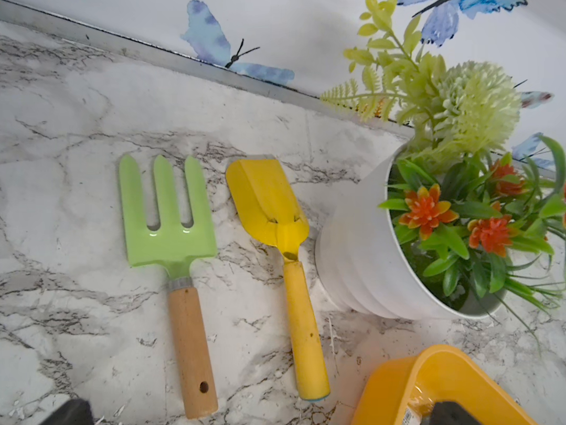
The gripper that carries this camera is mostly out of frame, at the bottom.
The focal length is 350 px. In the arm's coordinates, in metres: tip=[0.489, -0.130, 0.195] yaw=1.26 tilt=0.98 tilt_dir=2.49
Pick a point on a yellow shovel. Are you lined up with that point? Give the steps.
Yellow shovel: at (268, 205)
Going straight down, the gripper lands at: (141, 399)
Error right in the image ~ 0.083 m
Error up in the image ~ 0.140 m
Image right, in the arm's axes = (cos(yaw), sin(yaw)) = (cos(1.26), sin(1.26)) = (0.306, 0.952)
Image up, in the arm's axes = (-sin(yaw), cos(yaw)) = (-0.952, 0.306)
Move = error right * image right + error up * image up = 0.083 * (0.306, 0.952) + 0.140 * (-0.952, 0.306) = (-0.108, 0.122) m
Goal = tip + move = (0.489, -0.130) + (-0.108, 0.122) = (0.381, -0.008) m
Distance to move = sqrt((-0.108)**2 + 0.122**2) = 0.163 m
Lined up (within 0.02 m)? 0.163 >= 0.02, so no
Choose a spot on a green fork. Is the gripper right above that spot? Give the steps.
Green fork: at (167, 220)
Going straight down, the gripper lands at: (141, 399)
Error right in the image ~ 0.003 m
Error up in the image ~ 0.121 m
Image right, in the arm's axes = (cos(yaw), sin(yaw)) = (cos(1.26), sin(1.26)) = (0.306, 0.952)
Image up, in the arm's axes = (-sin(yaw), cos(yaw)) = (-0.952, 0.306)
Move = error right * image right + error up * image up = 0.003 * (0.306, 0.952) + 0.121 * (-0.952, 0.306) = (-0.114, 0.040) m
Goal = tip + move = (0.489, -0.130) + (-0.114, 0.040) = (0.375, -0.090) m
Distance to move = sqrt((-0.114)**2 + 0.040**2) = 0.121 m
Lined up (within 0.02 m)? 0.121 >= 0.02, so no
